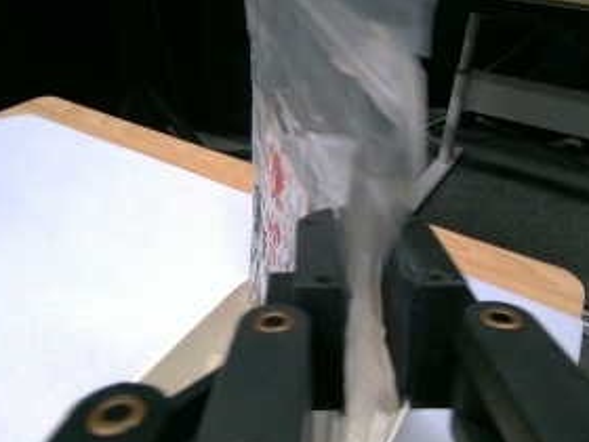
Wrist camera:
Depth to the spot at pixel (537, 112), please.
approx. 151.9 cm
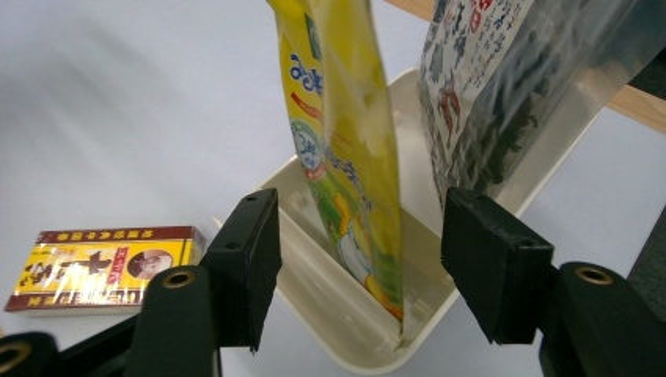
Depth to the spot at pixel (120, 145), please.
approx. 33.4 cm
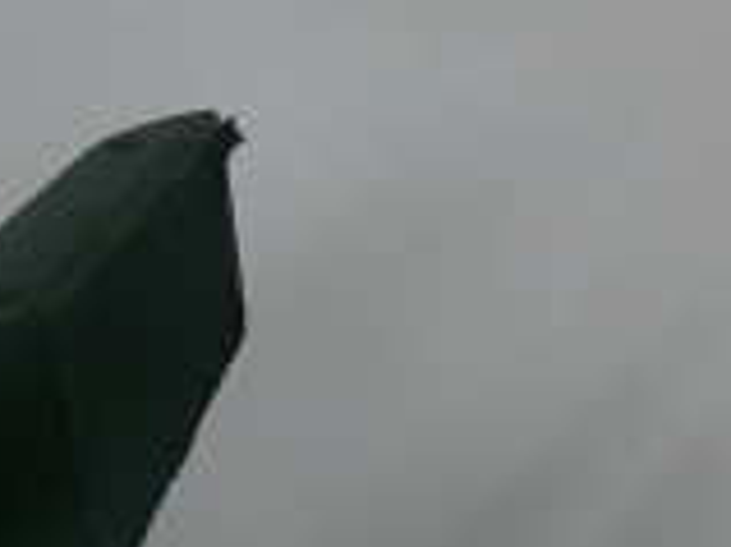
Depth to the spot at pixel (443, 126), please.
approx. 21.6 cm
